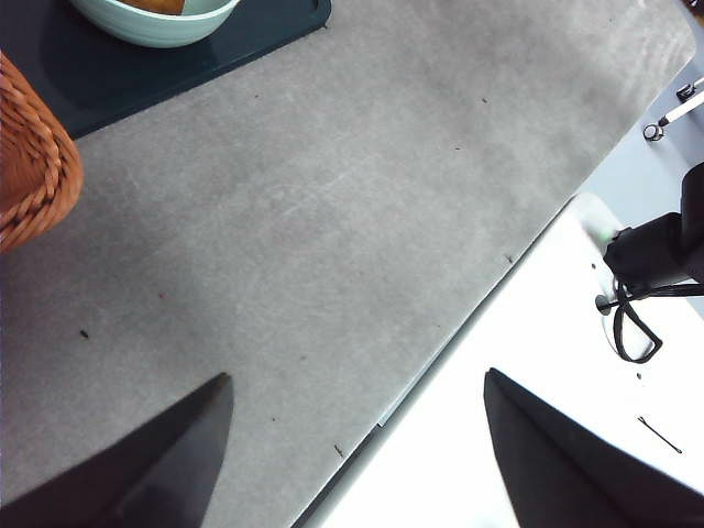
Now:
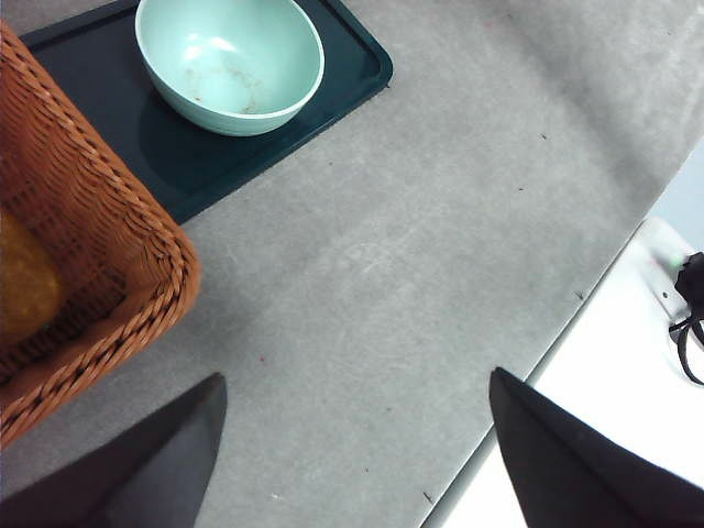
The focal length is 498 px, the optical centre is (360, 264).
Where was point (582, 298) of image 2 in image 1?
[511, 262]
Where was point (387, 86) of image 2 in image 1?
[324, 26]
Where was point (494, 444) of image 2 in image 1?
[413, 400]
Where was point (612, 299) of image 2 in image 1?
[540, 265]
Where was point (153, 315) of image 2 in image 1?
[18, 217]
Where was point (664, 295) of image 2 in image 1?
[593, 266]
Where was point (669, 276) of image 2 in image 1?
[598, 249]
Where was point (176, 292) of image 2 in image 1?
[49, 194]
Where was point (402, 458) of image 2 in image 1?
[313, 409]
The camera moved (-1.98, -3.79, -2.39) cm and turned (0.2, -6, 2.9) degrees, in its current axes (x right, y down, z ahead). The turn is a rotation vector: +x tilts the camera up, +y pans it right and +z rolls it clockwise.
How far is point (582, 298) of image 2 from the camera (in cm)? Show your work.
Match in image 1: (511, 262)
Lens distortion: small
Without the rotation = (511, 262) rotated by (-0.2, 6, -2.9) degrees = (570, 254)
Disparity in y = 254 - 298 = -44 px
Pixels from centre = 254 - 264 = -10 px
Depth = (focal length · move down - pixels from centre · move ahead) / disparity = (498 · (-3.79) - (-10) · (-2.39)) / (-44) = (-1887.42 - 23.9) / (-44) = -1911.32 / (-44) = 43.4 cm
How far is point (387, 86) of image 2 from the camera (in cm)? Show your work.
Match in image 1: (324, 26)
Lens distortion: small
Without the rotation = (324, 26) rotated by (-0.2, 6, -2.9) degrees = (364, 30)
Disparity in y = 30 - 86 = -56 px
Pixels from centre = 30 - 264 = -234 px
Depth = (focal length · move down - pixels from centre · move ahead) / disparity = (498 · (-3.79) - (-234) · (-2.39)) / (-56) = (-1887.42 - 559.26) / (-56) = -2446.68 / (-56) = 43.7 cm
